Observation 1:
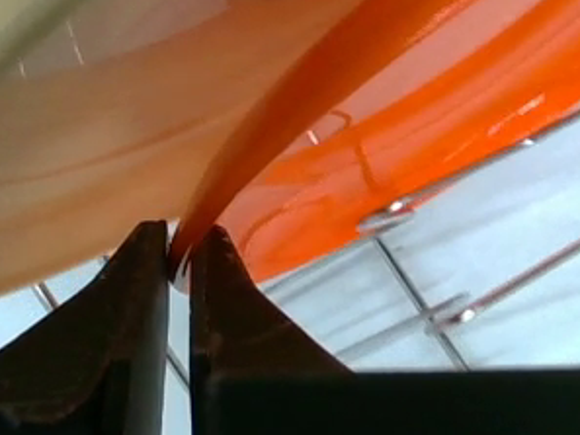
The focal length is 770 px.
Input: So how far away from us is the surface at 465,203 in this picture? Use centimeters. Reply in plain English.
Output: From the lens, the surface at 465,203 is about 25.1 cm away.
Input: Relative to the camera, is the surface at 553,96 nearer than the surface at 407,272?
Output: Yes.
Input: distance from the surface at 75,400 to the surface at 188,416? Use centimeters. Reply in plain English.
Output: The surface at 75,400 and the surface at 188,416 sit about 2.9 cm from each other.
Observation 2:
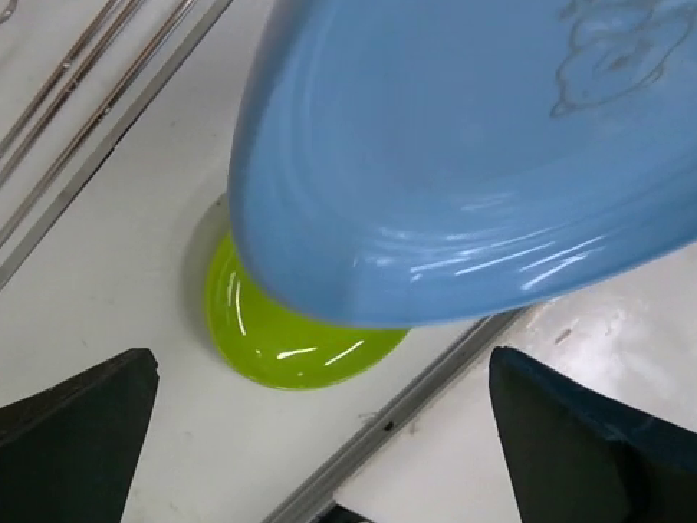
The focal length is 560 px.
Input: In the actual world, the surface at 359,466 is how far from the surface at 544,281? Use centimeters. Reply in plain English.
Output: The Euclidean distance from the surface at 359,466 to the surface at 544,281 measures 31.7 cm.
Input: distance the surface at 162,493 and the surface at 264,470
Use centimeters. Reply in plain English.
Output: The surface at 162,493 and the surface at 264,470 are 7.6 cm apart.
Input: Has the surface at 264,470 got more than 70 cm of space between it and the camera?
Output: No.
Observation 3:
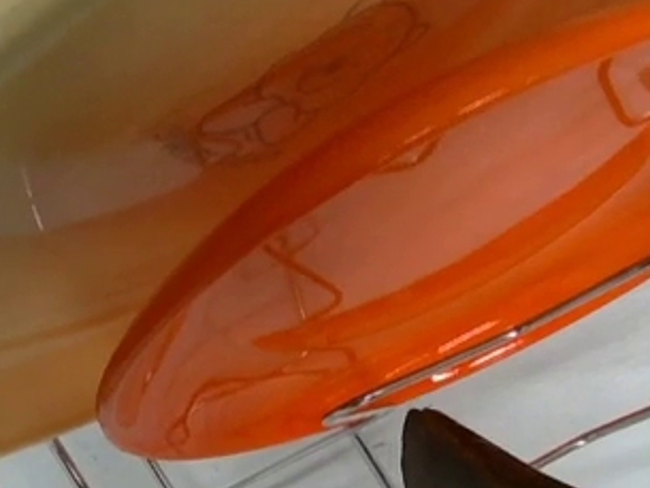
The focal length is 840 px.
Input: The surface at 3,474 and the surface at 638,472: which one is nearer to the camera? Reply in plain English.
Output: From the camera's viewpoint, the closer of the surface at 3,474 and the surface at 638,472 is the surface at 638,472.
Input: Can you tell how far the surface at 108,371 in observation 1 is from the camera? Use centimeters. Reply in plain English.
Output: From the look of it, the surface at 108,371 in observation 1 is 7.8 cm from the camera.
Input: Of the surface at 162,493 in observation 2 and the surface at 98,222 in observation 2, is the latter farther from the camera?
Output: No.
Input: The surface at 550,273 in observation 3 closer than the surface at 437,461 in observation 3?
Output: No.
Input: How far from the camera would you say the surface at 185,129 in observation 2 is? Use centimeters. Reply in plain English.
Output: From the lens, the surface at 185,129 in observation 2 is about 28.6 cm away.
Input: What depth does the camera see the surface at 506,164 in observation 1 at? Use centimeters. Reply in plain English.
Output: The range from the camera to the surface at 506,164 in observation 1 is 24.4 cm.
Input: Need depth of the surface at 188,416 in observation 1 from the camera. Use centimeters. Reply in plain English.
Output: The z-distance from the camera to the surface at 188,416 in observation 1 is 4.1 cm.
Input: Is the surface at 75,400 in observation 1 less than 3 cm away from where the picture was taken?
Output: No.
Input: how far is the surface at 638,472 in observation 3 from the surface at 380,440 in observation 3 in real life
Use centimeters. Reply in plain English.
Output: The real-world distance between the surface at 380,440 in observation 3 and the surface at 638,472 in observation 3 is approximately 7.2 cm.
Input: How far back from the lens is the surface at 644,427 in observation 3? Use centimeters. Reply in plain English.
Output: Relative to the camera, the surface at 644,427 in observation 3 sits at a depth of 23.9 cm.
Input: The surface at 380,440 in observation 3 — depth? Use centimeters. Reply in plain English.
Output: From the lens, the surface at 380,440 in observation 3 is about 25.5 cm away.
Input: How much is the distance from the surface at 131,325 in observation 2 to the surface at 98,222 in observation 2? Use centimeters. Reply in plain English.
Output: The vector from the surface at 131,325 in observation 2 to the surface at 98,222 in observation 2 has a length of 6.5 cm.
